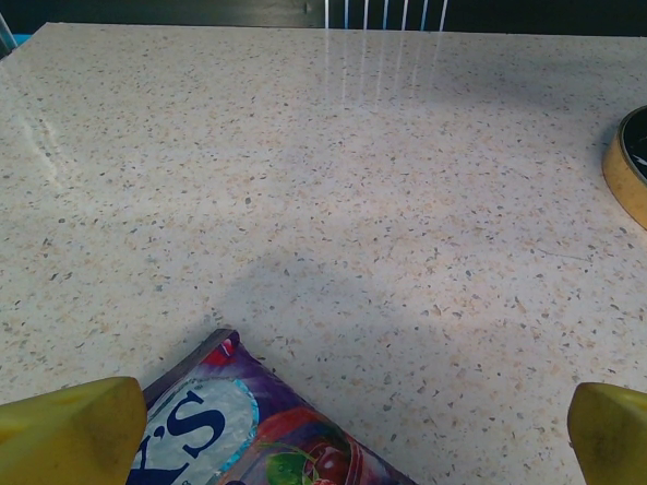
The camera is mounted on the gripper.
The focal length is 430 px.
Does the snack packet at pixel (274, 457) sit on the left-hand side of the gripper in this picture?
yes
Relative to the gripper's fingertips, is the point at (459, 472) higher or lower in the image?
lower
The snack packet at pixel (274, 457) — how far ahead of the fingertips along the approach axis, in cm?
1.5 cm
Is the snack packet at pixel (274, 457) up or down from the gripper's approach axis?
down
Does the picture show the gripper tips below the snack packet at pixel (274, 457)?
no
